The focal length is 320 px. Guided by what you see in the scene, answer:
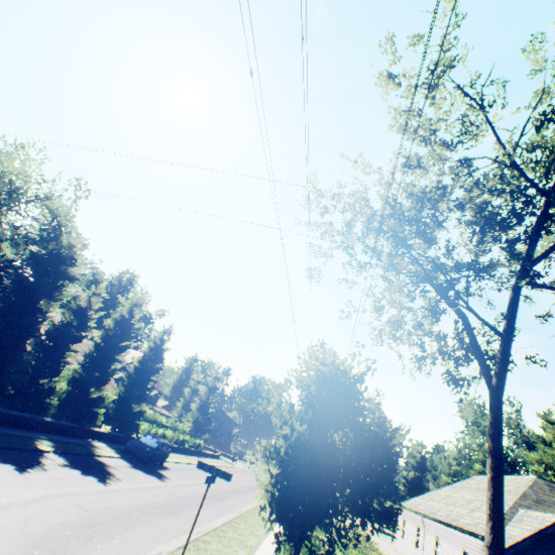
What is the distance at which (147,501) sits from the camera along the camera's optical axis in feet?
48.0

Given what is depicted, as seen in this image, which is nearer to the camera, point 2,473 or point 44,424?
point 2,473

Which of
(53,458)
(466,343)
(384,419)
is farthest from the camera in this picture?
(384,419)

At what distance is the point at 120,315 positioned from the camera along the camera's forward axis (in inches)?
1029

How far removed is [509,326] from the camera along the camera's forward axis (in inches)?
542

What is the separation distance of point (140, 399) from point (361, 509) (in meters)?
27.6

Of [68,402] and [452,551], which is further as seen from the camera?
[68,402]

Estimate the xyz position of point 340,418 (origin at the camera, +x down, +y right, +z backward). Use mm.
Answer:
(3415, 1553, -8056)

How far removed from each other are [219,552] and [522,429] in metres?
78.1

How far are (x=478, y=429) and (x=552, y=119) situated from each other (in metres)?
66.8

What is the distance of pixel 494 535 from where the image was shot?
11.5m

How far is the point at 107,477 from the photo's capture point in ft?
51.9

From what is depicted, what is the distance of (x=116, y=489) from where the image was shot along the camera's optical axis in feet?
47.3

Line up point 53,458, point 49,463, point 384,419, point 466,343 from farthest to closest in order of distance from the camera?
1. point 384,419
2. point 466,343
3. point 53,458
4. point 49,463

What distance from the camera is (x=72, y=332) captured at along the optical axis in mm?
21069

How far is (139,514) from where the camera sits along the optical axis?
12.5 m

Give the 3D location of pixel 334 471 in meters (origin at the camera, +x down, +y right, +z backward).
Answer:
(4.23, 1.26, -7.28)

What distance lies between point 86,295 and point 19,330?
5.40 meters

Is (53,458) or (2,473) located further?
(53,458)

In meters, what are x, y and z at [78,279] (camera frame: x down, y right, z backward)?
(0.04, -15.03, -24.75)

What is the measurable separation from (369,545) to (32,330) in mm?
29122

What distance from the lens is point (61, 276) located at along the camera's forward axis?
768 inches

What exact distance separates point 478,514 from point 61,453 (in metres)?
23.9
